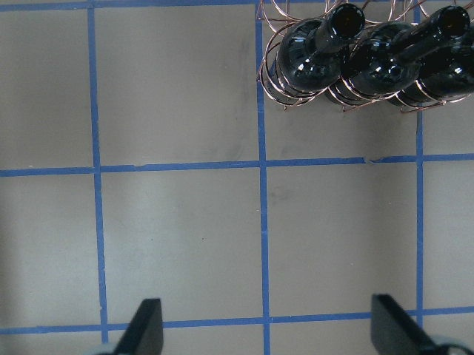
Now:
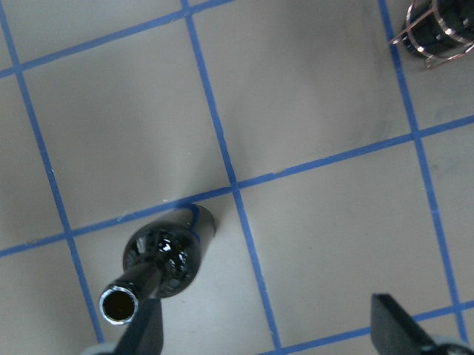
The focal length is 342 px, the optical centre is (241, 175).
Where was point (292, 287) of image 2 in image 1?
[128, 270]
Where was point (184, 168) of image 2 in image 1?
[55, 142]
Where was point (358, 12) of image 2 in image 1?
[238, 47]
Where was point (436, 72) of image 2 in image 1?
[291, 114]
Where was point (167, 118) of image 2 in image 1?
[50, 94]
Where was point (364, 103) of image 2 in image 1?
[225, 125]
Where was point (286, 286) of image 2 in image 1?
[122, 268]
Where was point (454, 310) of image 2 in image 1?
[263, 322]
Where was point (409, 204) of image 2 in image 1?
[244, 221]
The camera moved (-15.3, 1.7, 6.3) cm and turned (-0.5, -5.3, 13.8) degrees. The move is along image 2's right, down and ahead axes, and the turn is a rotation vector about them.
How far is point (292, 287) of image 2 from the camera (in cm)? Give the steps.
In image 1: (128, 270)
Lens distortion: small
Without the rotation = (128, 270) rotated by (0.5, 5.3, -13.8) degrees = (187, 285)
Disparity in x = 187 - 292 = -105 px
Pixels from centre = 187 - 241 = -54 px
Depth = (focal length * move right - pixels from centre * move ahead) / disparity = (342 * (-15.3) - (-54) * 6.3) / (-105) = (-5232.6 - (-340.2)) / (-105) = -4892.4 / (-105) = 46.6 cm
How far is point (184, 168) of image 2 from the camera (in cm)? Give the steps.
In image 1: (55, 142)
Lens distortion: small
Without the rotation = (55, 142) rotated by (0.5, 5.3, -13.8) degrees = (91, 180)
Disparity in x = 91 - 184 = -93 px
Pixels from centre = 91 - 241 = -150 px
Depth = (focal length * move right - pixels from centre * move ahead) / disparity = (342 * (-15.3) - (-150) * 6.3) / (-93) = (-5232.6 - (-945)) / (-93) = -4287.6 / (-93) = 46.1 cm
